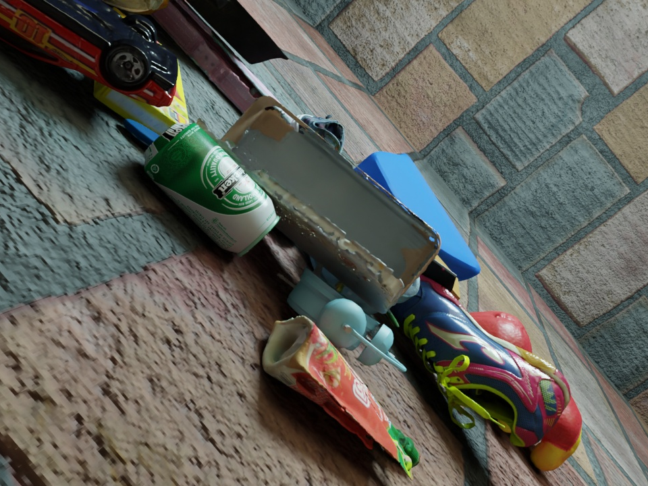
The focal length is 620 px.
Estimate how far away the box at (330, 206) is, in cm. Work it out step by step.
Edges: (236, 121), (414, 281)
True size ≈ 20.6 cm
Apparent size = sqrt((414 - 236)^2 + (281 - 121)^2) = 239 px
Depth = focal length * true size / apparent size = 620 * 20.6 / 239 = 53.4 cm
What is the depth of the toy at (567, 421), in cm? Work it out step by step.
Edges: (492, 311), (557, 468)
True size ≈ 21.5 cm
Apparent size = sqrt((557 - 492)^2 + (468 - 311)^2) = 170 px
Depth = focal length * true size / apparent size = 620 * 21.5 / 170 = 78.4 cm
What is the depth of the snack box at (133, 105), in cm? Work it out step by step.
Edges: (93, 95), (181, 71)
True size ≈ 7.9 cm
Apparent size = sqrt((181 - 93)^2 + (95 - 71)^2) = 91 px
Depth = focal length * true size / apparent size = 620 * 7.9 / 91 = 53.8 cm
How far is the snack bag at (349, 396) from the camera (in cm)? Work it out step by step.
Edges: (266, 340), (419, 454)
True size ≈ 13.4 cm
Apparent size = sqrt((419 - 266)^2 + (454 - 340)^2) = 191 px
Depth = focal length * true size / apparent size = 620 * 13.4 / 191 = 43.5 cm
